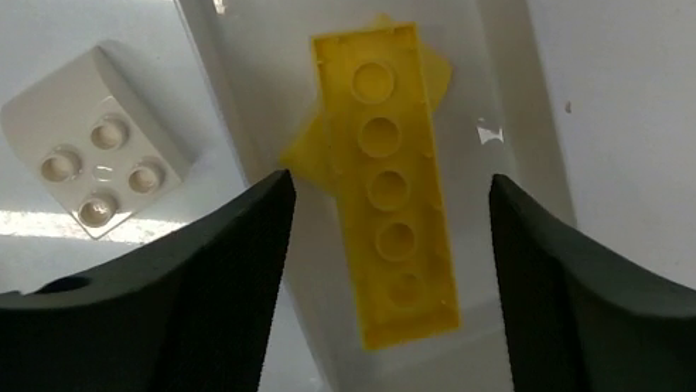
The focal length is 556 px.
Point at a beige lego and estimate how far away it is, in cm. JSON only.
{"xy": [95, 155], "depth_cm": 15.9}
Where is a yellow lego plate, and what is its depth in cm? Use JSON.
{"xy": [385, 183], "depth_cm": 16.3}
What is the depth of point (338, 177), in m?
0.161
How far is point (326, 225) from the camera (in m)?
0.197
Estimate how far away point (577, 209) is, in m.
0.225
